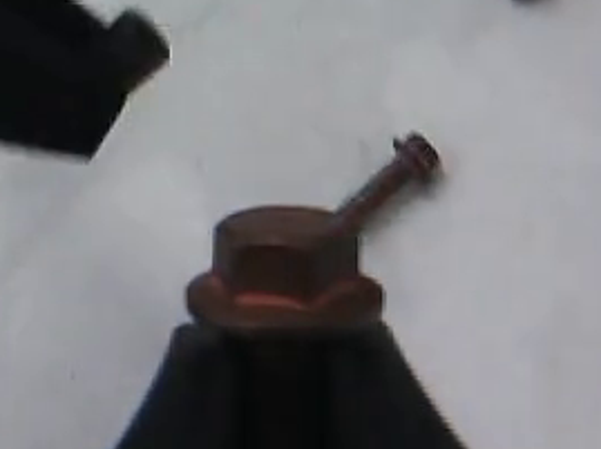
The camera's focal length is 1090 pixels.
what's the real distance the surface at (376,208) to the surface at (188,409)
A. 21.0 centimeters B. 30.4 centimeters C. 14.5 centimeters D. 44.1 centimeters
B
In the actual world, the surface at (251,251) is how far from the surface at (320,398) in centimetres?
1.5 centimeters.
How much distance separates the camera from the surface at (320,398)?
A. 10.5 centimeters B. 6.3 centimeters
A
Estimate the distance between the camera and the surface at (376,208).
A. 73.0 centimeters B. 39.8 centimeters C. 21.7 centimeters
B
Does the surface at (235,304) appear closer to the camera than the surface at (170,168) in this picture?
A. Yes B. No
A
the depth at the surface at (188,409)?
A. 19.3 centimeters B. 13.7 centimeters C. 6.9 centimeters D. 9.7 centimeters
D
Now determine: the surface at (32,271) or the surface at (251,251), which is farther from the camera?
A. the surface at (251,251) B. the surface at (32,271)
B
